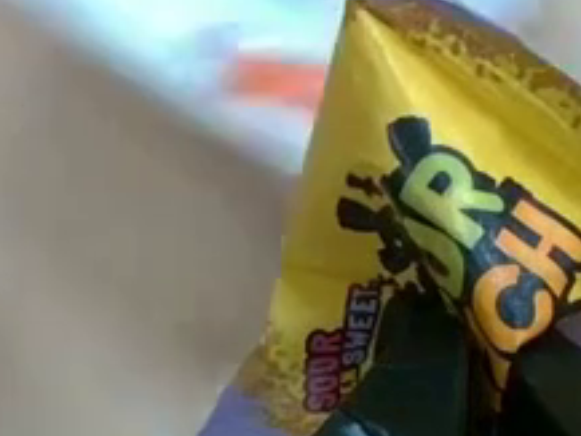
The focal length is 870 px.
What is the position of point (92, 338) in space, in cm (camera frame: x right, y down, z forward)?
(-6.0, 3.7, 28.2)

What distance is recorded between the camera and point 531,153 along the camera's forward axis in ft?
0.32

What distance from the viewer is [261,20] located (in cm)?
29.4

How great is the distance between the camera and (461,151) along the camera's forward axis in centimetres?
9.4

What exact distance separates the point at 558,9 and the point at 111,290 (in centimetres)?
17.8

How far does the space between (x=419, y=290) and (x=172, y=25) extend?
0.21 metres

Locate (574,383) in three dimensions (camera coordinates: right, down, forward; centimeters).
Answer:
(2.6, 1.5, 7.8)

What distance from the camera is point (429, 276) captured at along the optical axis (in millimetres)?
97

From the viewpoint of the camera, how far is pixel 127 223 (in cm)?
28.9

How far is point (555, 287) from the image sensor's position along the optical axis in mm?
91

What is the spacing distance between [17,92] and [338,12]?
0.355ft

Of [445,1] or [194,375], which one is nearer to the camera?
[445,1]

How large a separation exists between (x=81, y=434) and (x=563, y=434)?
228 mm

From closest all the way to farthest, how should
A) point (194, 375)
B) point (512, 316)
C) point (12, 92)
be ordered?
point (512, 316) → point (194, 375) → point (12, 92)

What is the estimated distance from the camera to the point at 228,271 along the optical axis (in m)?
0.28

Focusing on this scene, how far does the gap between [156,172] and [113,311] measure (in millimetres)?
46

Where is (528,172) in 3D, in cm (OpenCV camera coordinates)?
(2.7, -0.5, 9.5)

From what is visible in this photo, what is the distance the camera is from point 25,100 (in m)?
0.30

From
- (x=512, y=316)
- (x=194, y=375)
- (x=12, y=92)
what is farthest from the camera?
(x=12, y=92)

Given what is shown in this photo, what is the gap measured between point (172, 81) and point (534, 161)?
8.33 inches

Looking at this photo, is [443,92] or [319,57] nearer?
[443,92]

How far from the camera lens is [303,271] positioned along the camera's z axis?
4.34 inches

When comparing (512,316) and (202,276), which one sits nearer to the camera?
(512,316)
